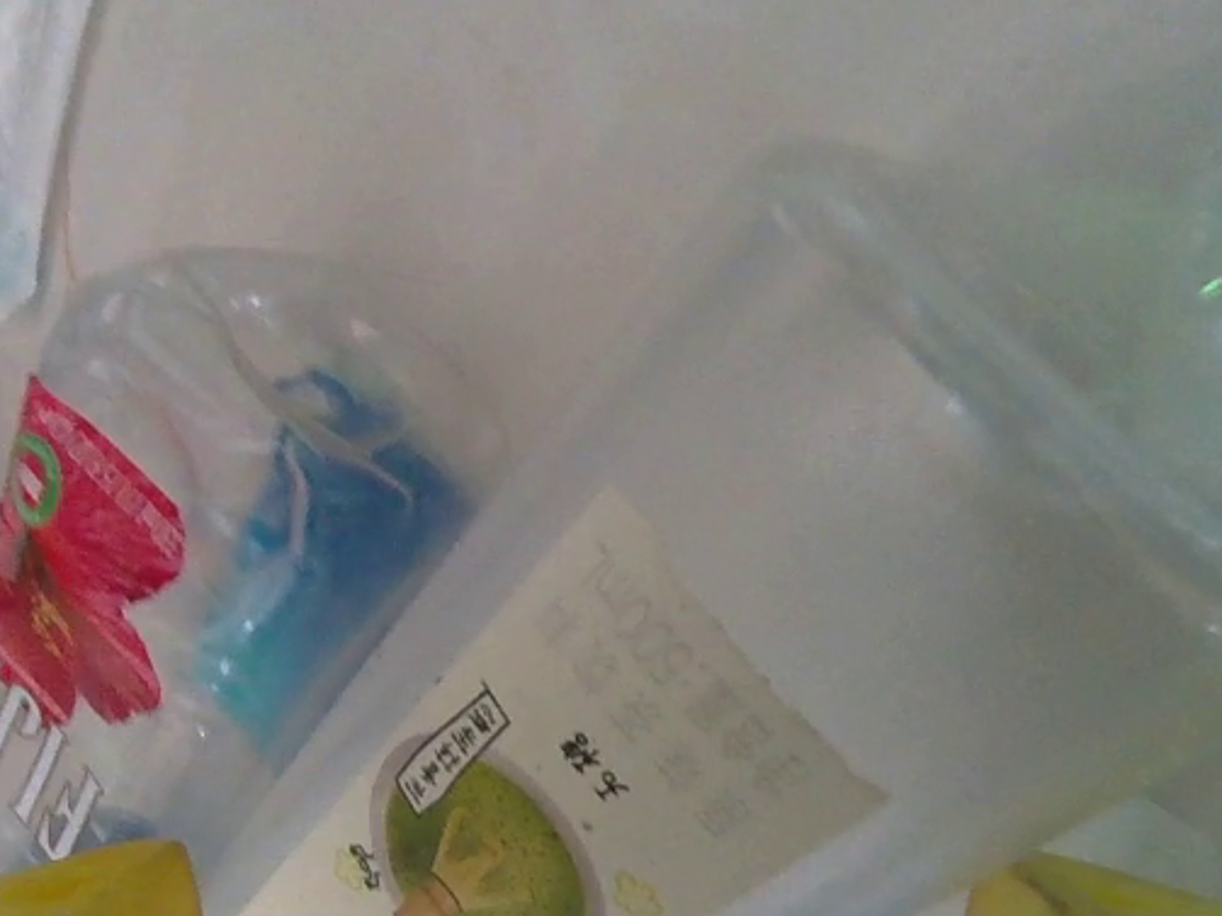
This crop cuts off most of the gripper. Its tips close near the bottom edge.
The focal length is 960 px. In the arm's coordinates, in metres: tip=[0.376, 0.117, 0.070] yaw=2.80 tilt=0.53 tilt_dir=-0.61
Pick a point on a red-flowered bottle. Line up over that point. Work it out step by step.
Red-flowered bottle: at (69, 579)
Where the gripper would land: (584, 892)
Error right in the picture ≈ -0.080 m
Error up in the picture ≈ 0.018 m
Picture right, in the arm's axes = (cos(yaw), sin(yaw)) = (cos(2.80), sin(2.80)) = (-0.942, 0.335)
Picture up, in the arm's axes = (-sin(yaw), cos(yaw)) = (-0.335, -0.942)
Move = error right × picture right + error up × picture up = -0.080 × (-0.942, 0.335) + 0.018 × (-0.335, -0.942) = (0.069, -0.044) m
New position = tip + move = (0.376, 0.117) + (0.069, -0.044) = (0.445, 0.073) m
Length of the move = √(0.069² + (-0.044)²) = 0.082 m
Lined up before moving (within 0.02 m)? 0.082 ≥ 0.02, so no
